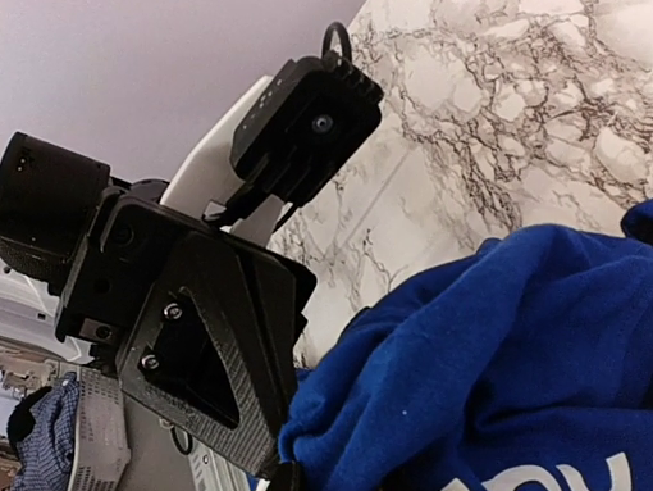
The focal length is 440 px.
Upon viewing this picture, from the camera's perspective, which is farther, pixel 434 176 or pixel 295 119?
pixel 434 176

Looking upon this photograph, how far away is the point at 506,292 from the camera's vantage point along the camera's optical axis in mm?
108

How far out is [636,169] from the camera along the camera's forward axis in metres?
0.191

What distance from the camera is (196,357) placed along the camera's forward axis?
15.0cm

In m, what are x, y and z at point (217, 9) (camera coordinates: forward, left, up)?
(0.495, 0.138, 0.300)

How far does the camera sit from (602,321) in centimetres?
12.6

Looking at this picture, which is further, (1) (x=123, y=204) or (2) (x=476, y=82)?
(2) (x=476, y=82)

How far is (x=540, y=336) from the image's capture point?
0.121 m

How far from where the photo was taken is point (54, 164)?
186 millimetres

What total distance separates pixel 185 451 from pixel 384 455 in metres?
0.495

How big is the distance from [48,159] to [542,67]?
0.300 metres

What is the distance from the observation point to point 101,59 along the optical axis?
473 millimetres

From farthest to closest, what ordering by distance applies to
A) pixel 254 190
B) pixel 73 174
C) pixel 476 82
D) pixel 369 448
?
pixel 476 82, pixel 73 174, pixel 254 190, pixel 369 448

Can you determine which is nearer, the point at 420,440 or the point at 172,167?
the point at 420,440

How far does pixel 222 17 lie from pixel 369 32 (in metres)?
0.197

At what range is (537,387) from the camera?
114 mm

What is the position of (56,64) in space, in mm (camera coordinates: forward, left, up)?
(452, 338, 229)

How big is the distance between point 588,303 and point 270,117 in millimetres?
121

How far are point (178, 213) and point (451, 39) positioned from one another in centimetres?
29.0

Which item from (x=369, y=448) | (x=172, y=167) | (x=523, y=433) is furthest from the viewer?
(x=172, y=167)

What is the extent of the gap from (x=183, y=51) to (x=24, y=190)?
1.324 ft

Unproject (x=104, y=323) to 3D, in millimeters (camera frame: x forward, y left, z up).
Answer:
(157, 88, -30)

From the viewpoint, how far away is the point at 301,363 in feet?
1.194
